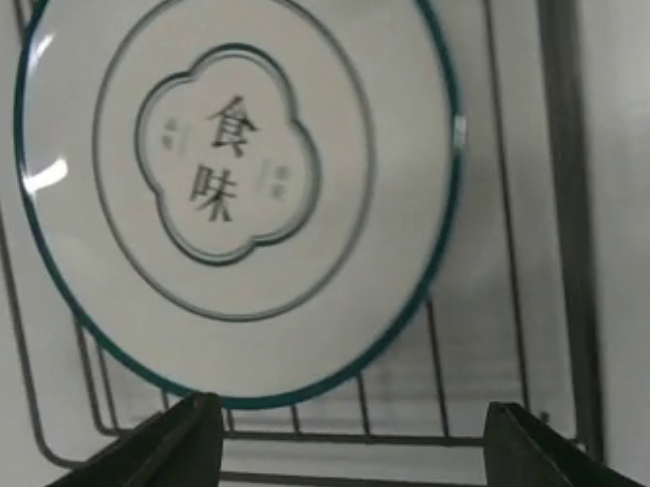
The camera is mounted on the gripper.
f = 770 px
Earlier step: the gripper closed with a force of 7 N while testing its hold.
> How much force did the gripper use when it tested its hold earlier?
It used a force of 7 N.
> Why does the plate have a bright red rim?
Its rim is actually teal.
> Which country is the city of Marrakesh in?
Marrakesh is in Morocco.
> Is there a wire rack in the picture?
Yes, there is.
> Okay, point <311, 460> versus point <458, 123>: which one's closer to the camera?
point <458, 123>
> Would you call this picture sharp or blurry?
Blurry
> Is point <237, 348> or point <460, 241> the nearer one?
point <460, 241>
